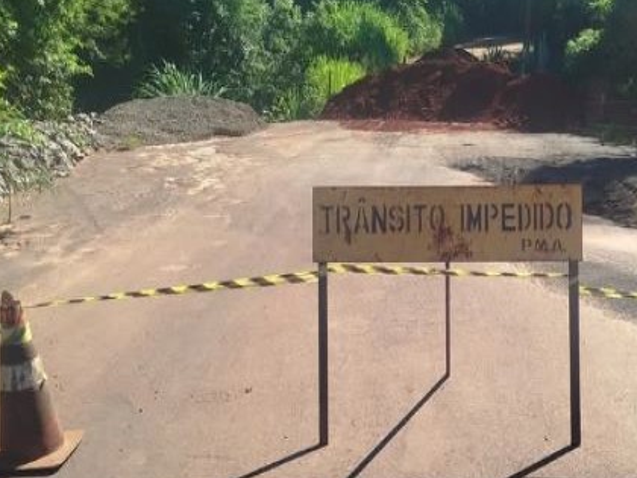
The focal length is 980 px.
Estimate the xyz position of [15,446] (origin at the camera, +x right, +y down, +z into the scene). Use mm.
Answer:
(-1640, 1137, 5485)

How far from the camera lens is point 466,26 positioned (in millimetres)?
60379

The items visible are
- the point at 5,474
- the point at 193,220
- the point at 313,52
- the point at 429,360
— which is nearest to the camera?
the point at 5,474

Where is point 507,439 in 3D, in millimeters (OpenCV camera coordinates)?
(1085, 1154, 5509)

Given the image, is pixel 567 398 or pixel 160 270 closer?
pixel 567 398

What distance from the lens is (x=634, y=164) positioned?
58.4 ft

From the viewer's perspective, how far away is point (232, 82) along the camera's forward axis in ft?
116

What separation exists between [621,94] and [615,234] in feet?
57.4

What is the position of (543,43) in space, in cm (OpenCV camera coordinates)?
(953, -829, 4095)

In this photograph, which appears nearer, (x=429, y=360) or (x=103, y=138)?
(x=429, y=360)

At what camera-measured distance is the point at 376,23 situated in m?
42.2

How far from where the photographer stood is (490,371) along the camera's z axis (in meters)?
6.66

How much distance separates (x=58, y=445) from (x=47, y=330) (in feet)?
8.80

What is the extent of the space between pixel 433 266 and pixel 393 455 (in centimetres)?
462

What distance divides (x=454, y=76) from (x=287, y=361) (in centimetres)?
2688

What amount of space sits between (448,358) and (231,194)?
883 centimetres

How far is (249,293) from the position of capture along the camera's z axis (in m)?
9.06

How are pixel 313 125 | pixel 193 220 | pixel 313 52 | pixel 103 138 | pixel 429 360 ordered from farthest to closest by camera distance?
pixel 313 52 → pixel 313 125 → pixel 103 138 → pixel 193 220 → pixel 429 360

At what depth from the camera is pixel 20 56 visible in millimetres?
24576

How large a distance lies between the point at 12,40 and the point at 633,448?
70.3 feet

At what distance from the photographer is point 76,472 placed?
17.7ft

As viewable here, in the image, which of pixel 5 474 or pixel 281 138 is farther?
pixel 281 138

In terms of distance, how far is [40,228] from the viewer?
1244cm
